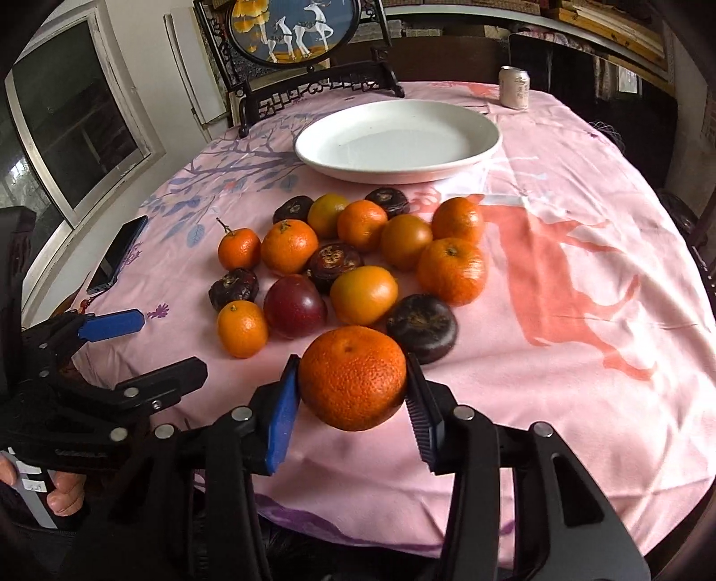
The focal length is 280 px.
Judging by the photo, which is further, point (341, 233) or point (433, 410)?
point (341, 233)

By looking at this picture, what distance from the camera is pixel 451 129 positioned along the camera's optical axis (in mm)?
315

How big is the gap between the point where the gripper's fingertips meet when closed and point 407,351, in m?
0.028

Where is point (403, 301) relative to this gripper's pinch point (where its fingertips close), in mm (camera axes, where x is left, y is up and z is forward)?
(-27, 31, 25)

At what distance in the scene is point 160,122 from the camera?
0.938 metres

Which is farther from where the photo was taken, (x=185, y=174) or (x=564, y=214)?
(x=185, y=174)

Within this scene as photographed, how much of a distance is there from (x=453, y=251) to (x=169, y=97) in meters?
1.612

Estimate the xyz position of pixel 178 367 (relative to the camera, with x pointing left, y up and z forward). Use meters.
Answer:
(0.087, -0.037, 0.112)

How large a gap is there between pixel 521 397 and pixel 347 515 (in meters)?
0.105

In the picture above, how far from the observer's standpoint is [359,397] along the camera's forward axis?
0.090 m

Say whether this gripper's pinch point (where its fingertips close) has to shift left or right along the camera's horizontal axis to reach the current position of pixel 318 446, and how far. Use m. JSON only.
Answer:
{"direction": "left", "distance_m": 0.019}

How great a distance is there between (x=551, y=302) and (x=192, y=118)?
5.586ft

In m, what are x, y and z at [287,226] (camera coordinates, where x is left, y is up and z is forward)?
(0.049, 0.048, 0.194)

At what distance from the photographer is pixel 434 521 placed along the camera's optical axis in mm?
90

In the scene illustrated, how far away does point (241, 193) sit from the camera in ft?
1.047

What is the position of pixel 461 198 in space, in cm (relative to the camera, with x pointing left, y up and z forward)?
(-7.6, 6.6, 17.8)

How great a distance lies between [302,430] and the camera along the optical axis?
13.1 cm

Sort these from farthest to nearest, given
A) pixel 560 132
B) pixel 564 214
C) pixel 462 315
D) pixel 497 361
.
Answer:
1. pixel 560 132
2. pixel 564 214
3. pixel 462 315
4. pixel 497 361

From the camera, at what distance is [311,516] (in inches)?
3.93

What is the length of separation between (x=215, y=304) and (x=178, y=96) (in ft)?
5.078

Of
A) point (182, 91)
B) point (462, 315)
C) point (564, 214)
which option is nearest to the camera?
point (462, 315)

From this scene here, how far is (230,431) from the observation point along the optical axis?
2.54 inches

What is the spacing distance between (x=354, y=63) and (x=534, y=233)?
1.917 feet

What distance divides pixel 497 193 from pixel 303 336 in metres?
0.216

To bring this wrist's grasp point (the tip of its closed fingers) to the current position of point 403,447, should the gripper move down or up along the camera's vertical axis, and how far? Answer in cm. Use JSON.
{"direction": "down", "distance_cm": 3.7}

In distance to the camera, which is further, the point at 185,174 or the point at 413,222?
the point at 185,174

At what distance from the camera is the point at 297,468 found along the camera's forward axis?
0.386 ft
